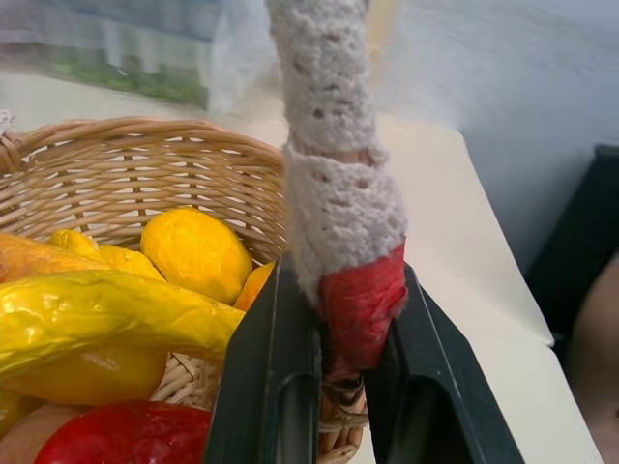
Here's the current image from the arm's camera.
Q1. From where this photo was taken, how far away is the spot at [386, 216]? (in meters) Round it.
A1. It's about 0.06 m away.

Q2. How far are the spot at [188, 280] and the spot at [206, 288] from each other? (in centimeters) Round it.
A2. My estimate is 1 cm.

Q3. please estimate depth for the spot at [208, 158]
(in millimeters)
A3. Close to 227 mm.

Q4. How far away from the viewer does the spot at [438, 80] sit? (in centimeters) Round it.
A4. 57 cm from the camera.

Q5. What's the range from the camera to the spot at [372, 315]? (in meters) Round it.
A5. The camera is 0.06 m from the spot at [372, 315].

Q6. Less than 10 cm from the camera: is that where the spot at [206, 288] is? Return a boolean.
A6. false

